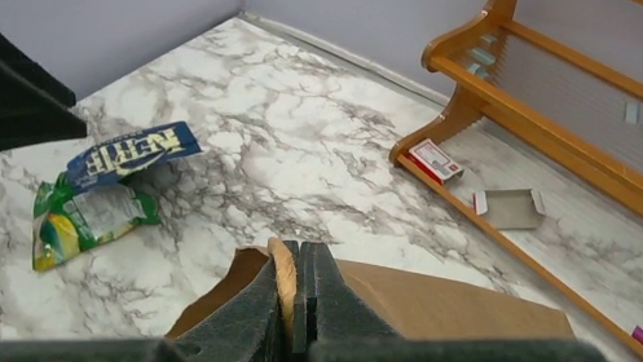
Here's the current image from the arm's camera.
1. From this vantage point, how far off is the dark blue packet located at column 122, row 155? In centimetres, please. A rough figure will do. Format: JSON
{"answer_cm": 57}
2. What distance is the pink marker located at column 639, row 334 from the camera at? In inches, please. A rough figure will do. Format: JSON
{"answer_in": 20}
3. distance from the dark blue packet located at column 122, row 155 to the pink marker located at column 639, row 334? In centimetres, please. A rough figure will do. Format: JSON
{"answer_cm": 57}
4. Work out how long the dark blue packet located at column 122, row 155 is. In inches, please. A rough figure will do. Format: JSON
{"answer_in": 6}
